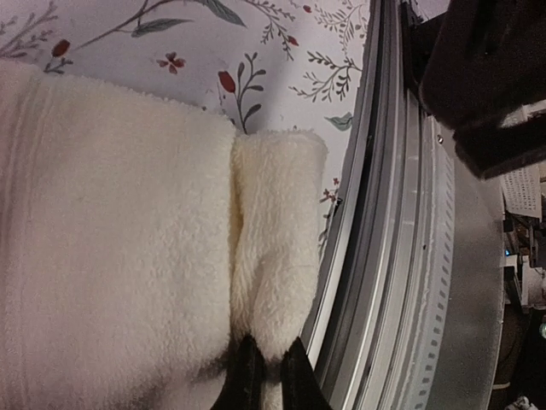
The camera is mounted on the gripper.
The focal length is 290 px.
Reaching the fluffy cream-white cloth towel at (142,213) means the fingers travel 3.6cm left, 5.2cm up and 0.4cm forward.
